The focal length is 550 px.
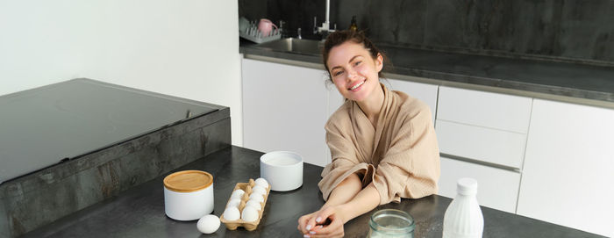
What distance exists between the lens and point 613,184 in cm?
224

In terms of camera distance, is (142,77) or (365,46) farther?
(142,77)

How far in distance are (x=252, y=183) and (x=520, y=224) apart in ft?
2.04

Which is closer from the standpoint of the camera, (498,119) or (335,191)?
(335,191)

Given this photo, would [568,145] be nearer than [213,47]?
Yes

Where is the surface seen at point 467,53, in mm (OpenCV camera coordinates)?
(846, -348, 2924)

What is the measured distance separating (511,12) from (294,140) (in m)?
1.29

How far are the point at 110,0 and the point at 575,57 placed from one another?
2127 mm

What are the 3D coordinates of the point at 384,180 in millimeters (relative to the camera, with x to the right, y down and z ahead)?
(187, 148, 1332)

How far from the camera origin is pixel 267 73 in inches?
117

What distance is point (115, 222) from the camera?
4.07 ft

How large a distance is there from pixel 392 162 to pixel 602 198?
138cm

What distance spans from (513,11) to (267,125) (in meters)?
1.41

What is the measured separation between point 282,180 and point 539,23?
188 centimetres

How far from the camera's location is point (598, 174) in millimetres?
2252

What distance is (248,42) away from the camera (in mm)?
3094

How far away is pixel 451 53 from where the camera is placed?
294 centimetres

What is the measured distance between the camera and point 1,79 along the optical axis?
1825 millimetres

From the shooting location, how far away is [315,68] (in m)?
2.81

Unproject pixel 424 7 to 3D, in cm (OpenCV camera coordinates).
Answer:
(63, -60, 296)

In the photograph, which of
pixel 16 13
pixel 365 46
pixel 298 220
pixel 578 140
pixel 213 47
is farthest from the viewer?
pixel 213 47

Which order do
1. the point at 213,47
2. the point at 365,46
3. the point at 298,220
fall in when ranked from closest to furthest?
the point at 298,220
the point at 365,46
the point at 213,47

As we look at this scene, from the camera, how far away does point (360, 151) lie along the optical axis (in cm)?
149
